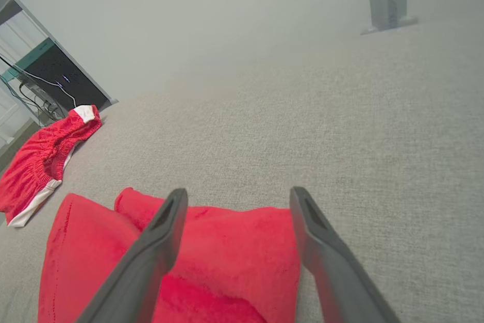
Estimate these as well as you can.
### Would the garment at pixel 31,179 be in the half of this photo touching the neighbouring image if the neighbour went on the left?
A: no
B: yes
B

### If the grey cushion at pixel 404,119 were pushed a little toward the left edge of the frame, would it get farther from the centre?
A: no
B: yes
A

